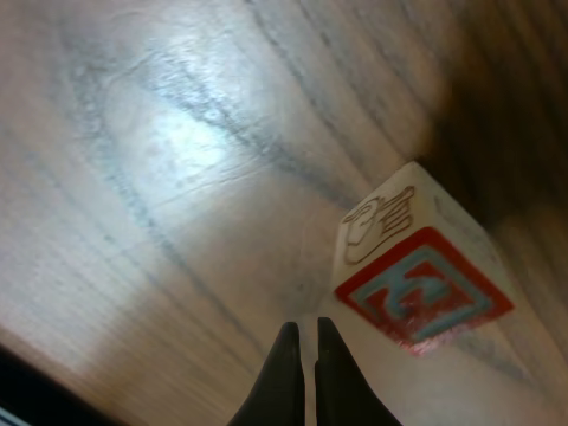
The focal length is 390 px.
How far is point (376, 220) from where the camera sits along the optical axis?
9.1 centimetres

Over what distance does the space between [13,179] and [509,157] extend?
0.498ft

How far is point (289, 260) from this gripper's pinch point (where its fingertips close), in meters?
0.036

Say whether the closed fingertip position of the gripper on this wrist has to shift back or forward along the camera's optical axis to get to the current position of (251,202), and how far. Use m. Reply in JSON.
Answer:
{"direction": "forward", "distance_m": 0.022}

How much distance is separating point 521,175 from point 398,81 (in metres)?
0.040

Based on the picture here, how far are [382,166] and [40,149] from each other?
105mm

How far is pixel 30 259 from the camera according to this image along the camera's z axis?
0.152 m

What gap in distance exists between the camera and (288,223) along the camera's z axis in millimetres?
117

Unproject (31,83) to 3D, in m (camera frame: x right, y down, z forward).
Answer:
(-0.072, -0.037, 0.110)

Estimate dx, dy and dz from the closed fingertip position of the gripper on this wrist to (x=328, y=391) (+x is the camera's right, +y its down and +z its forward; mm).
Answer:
(4, -5, -33)

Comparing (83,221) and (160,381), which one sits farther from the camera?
(160,381)

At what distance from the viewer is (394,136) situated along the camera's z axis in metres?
0.096

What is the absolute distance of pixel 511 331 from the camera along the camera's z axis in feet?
0.401

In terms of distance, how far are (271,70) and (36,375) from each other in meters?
0.206

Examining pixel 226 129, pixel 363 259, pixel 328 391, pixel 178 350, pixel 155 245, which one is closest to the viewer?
pixel 328 391

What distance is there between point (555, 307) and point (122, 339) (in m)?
0.165

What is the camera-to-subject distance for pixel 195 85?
0.100m

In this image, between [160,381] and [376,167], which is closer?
[376,167]

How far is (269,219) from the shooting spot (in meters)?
0.118

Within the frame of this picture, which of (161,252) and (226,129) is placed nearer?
(226,129)

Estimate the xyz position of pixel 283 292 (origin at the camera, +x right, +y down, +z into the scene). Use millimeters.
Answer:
(0, 28, 134)

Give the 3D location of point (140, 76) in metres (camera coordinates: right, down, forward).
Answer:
(-0.038, -0.036, 0.102)

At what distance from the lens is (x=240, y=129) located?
10.4 cm

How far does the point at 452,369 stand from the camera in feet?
0.451

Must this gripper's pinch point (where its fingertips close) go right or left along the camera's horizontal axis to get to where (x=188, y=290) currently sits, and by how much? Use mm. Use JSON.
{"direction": "left", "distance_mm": 38}

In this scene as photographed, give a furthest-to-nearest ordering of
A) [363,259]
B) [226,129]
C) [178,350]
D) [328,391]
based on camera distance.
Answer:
[178,350] > [226,129] > [363,259] > [328,391]

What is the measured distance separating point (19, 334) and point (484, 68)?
216 millimetres
